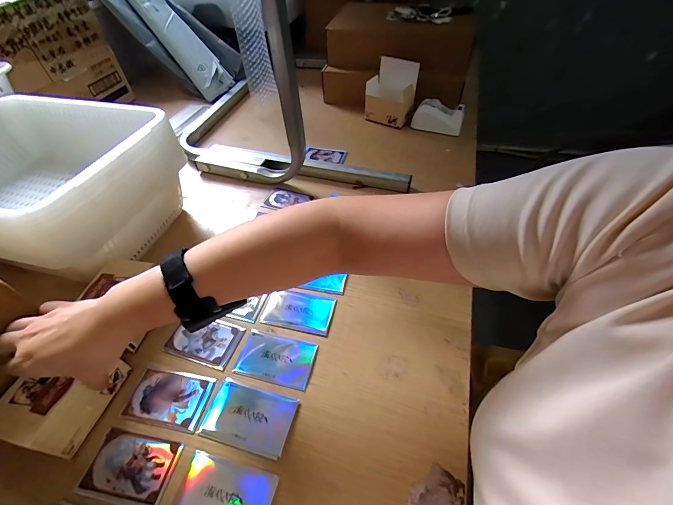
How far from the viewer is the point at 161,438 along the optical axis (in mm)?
350

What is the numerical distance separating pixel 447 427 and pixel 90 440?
393mm

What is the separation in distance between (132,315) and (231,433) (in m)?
0.170

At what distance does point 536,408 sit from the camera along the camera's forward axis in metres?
0.228

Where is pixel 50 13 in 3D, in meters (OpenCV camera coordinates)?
(-0.649, -0.543, 0.727)

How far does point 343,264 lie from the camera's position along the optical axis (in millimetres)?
302

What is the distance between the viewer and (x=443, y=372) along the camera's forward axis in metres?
0.390

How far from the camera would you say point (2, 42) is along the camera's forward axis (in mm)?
655

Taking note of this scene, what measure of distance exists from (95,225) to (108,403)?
0.213 m

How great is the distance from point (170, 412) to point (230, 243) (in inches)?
9.03

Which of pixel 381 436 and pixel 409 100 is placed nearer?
pixel 381 436

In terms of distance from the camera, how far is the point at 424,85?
820mm

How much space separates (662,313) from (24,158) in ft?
2.887

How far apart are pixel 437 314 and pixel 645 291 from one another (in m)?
0.275

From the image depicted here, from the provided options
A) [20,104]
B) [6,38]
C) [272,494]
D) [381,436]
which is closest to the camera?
[272,494]

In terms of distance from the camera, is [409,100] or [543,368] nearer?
[543,368]

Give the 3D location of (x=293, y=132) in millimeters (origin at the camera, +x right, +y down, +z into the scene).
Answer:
(-74, -207, 551)

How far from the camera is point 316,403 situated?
368mm

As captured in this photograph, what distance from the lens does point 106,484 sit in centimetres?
32.3

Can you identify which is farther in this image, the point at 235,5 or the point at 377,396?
the point at 235,5

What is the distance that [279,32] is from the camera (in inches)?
17.38

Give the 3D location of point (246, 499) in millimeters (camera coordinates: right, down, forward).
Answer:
(-87, 239, 311)

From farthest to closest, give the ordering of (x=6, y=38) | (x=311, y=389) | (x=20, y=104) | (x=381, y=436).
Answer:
1. (x=6, y=38)
2. (x=20, y=104)
3. (x=311, y=389)
4. (x=381, y=436)
